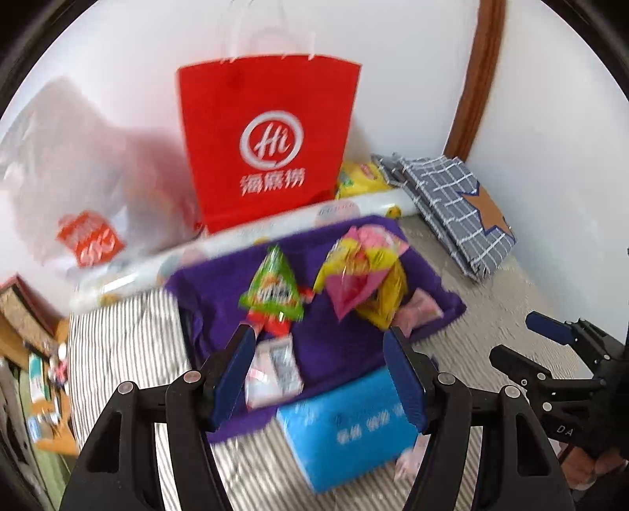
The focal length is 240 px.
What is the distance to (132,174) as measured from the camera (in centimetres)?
21.3

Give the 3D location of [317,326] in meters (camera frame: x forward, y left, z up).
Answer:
(0.293, 0.002, -0.072)

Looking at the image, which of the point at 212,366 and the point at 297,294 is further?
the point at 297,294

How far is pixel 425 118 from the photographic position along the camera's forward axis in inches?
19.69

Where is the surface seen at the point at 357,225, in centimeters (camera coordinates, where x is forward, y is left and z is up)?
(38.2, -6.1, 6.8)

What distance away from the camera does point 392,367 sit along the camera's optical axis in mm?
100

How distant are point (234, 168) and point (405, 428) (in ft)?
1.182

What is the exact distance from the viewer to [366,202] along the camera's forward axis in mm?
401

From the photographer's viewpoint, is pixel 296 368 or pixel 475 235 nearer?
pixel 296 368

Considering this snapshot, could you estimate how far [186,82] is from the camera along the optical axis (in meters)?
0.174

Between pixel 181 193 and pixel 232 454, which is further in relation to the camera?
pixel 181 193

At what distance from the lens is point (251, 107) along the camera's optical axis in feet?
0.774

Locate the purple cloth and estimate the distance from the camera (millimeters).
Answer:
[334,354], 272 millimeters

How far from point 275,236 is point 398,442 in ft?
0.963

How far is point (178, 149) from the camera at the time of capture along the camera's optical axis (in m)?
0.320

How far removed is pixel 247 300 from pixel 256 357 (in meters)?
0.063

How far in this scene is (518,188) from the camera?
1.518 ft

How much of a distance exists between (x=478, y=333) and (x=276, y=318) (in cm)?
30.1
